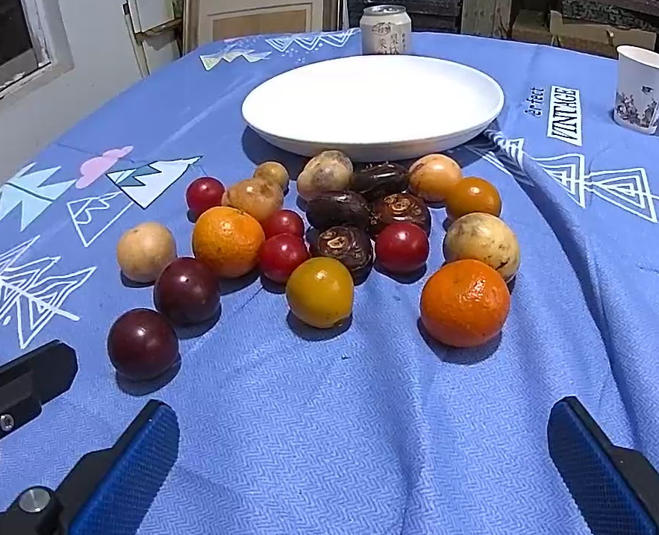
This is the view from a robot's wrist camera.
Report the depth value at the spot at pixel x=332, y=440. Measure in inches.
7.9
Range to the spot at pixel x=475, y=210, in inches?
11.1
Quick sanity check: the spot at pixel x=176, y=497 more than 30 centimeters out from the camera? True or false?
false
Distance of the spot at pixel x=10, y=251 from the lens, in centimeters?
36.3
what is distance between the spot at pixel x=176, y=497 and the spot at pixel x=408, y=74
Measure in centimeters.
48.4
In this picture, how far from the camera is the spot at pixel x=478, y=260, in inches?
9.1
